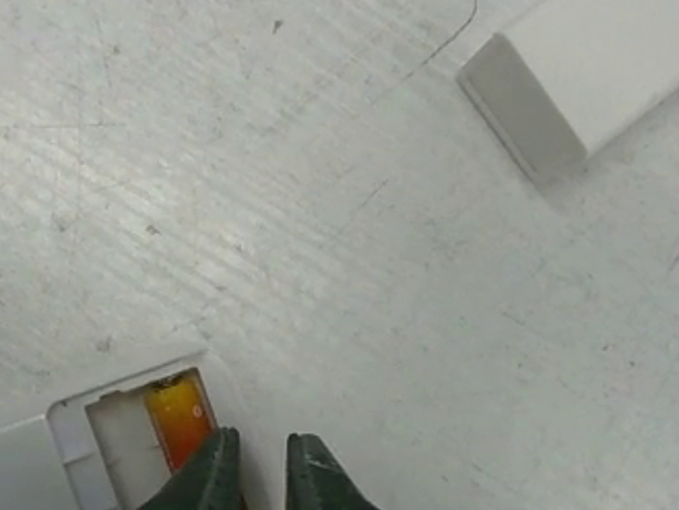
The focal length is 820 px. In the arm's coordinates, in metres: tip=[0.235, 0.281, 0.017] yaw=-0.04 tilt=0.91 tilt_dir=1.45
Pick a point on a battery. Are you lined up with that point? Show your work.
Battery: at (178, 416)
Spot straight below the gripper: (253, 446)
Gap right in the picture: about -0.015 m
Gap up in the picture: about 0.006 m
Picture right, in the arm's axes = (cos(yaw), sin(yaw)) = (cos(-0.04), sin(-0.04)) = (0.999, -0.040)
Picture up, in the arm's axes = (-sin(yaw), cos(yaw)) = (0.040, 0.999)
Move = gap right * picture right + gap up * picture up = -0.015 * (0.999, -0.040) + 0.006 * (0.040, 0.999) = (-0.015, 0.007) m
Target = tip + move = (0.235, 0.281) + (-0.015, 0.007) = (0.220, 0.288) m
Distance to move = sqrt((-0.015)^2 + 0.007^2) = 0.017 m
Lined up (within 0.02 m)? 0.017 < 0.02, so yes
